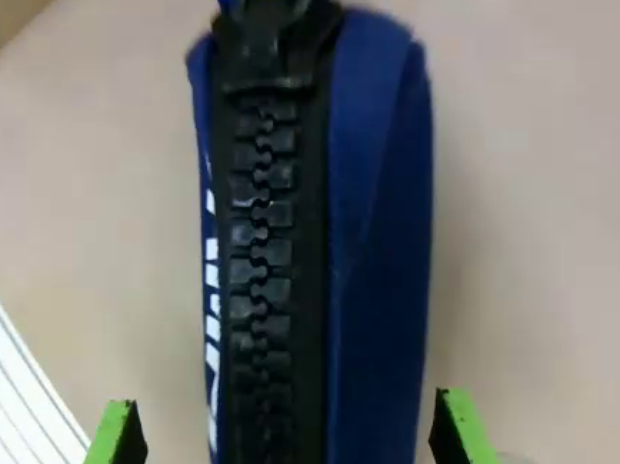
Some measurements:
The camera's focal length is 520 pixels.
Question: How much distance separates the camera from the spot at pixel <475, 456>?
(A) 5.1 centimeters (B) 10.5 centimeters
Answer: (B)

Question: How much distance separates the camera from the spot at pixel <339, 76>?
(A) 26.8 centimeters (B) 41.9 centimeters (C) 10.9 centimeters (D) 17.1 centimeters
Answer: (C)

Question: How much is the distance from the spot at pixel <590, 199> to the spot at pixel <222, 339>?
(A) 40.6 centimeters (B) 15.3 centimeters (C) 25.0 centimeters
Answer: (B)

